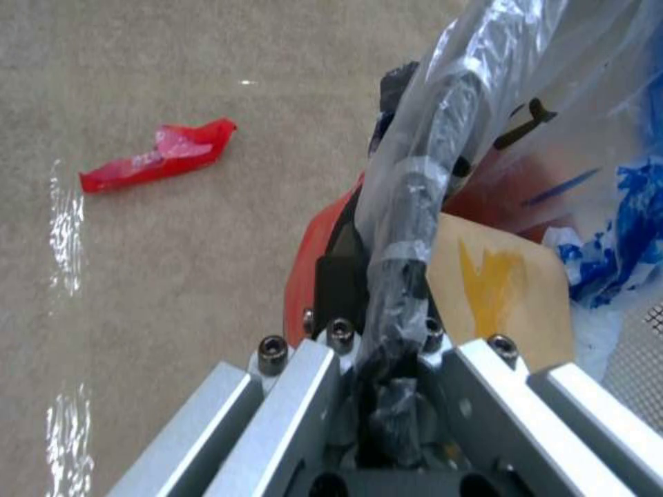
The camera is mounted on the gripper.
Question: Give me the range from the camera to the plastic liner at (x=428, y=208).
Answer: The plastic liner at (x=428, y=208) sits about 9.8 cm away.

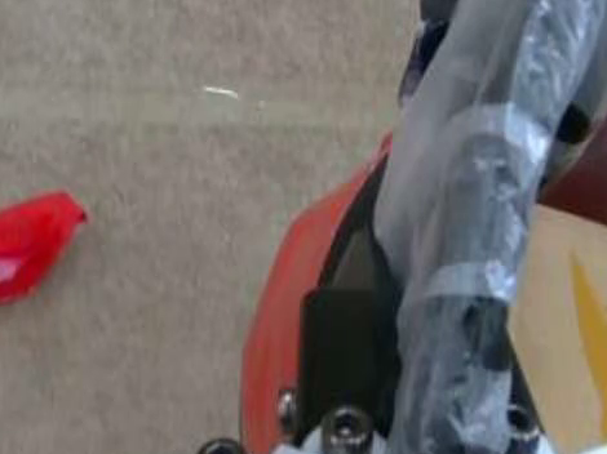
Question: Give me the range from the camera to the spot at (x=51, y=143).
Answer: The spot at (x=51, y=143) sits about 51.9 cm away.

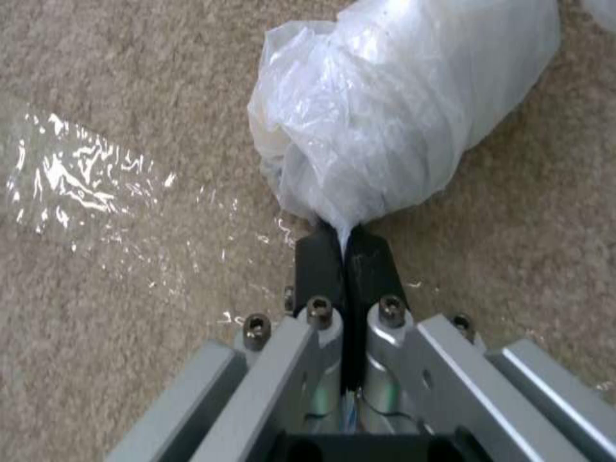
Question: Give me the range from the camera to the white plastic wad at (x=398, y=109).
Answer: The white plastic wad at (x=398, y=109) sits about 10.8 cm away.

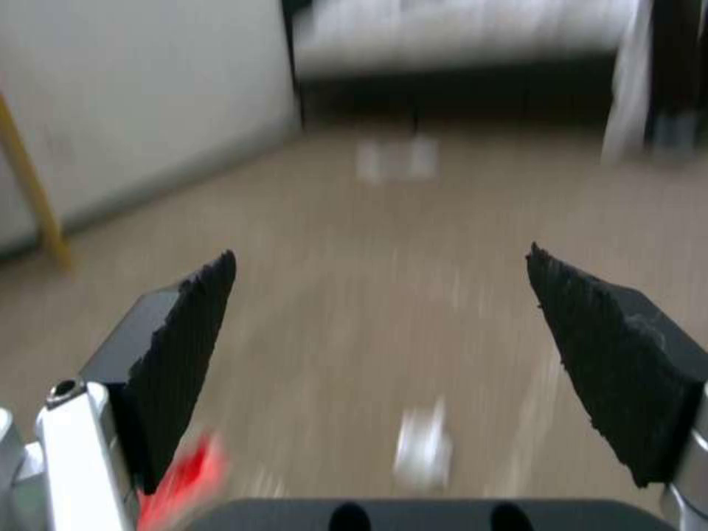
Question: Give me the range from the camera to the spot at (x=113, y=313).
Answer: The spot at (x=113, y=313) sits about 95.8 cm away.

